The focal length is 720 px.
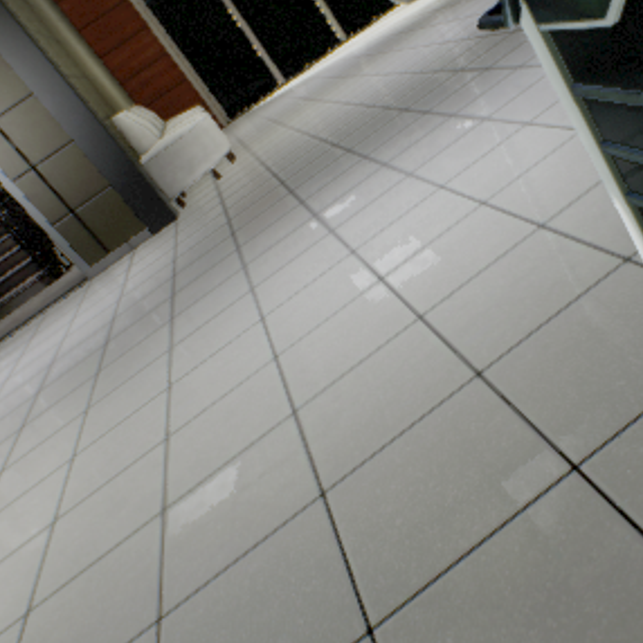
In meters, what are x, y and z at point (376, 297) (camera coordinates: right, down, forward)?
(0.22, -0.09, 2.66)

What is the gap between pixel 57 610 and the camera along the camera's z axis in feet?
7.45

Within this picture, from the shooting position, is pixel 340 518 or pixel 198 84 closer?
pixel 340 518

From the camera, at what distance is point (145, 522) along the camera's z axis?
237cm

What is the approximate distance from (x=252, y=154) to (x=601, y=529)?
23.7 ft

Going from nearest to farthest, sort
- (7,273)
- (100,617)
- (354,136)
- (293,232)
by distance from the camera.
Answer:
(100,617) < (293,232) < (354,136) < (7,273)

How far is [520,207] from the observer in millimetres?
2499

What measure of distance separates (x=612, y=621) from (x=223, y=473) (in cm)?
143

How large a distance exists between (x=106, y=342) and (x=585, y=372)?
12.1ft

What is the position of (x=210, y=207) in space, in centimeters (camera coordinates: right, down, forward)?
(-95, -104, 668)

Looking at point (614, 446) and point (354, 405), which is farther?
point (354, 405)

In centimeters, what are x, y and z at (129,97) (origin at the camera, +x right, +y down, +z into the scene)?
(-310, -376, 1242)

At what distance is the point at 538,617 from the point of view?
1168 millimetres

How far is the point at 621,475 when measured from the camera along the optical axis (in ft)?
4.19

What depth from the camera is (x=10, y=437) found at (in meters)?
4.28

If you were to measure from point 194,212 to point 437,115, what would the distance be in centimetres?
327

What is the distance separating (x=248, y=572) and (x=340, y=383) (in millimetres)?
678

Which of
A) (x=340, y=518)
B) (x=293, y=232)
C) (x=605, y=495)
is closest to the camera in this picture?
(x=605, y=495)

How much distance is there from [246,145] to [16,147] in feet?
9.41

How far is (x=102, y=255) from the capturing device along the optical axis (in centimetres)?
732

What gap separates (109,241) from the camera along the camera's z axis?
7289mm

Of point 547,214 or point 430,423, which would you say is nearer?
point 430,423

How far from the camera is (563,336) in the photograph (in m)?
1.73
